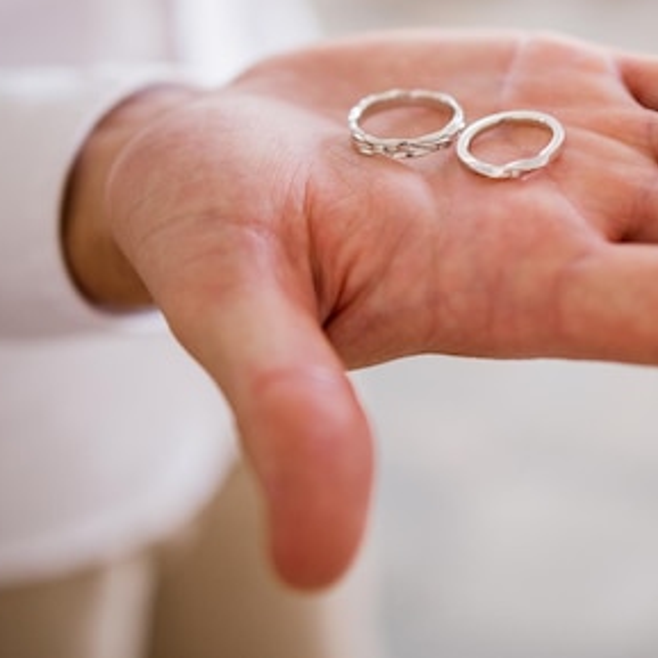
Before I go further, how long is the silver ring @ (404, 142) in inches? -> 0.8 inches.
Let me know the depth of the silver ring @ (404, 142). Measure in inches. -> 10.8 inches.
So how far away from us is the shirt cuff @ (1, 199) in this picture in inches? -> 10.8 inches.
Could you tell me how far apart the shirt cuff @ (1, 199) and the silver ring @ (404, 142) really are in inches? -> 2.9 inches.
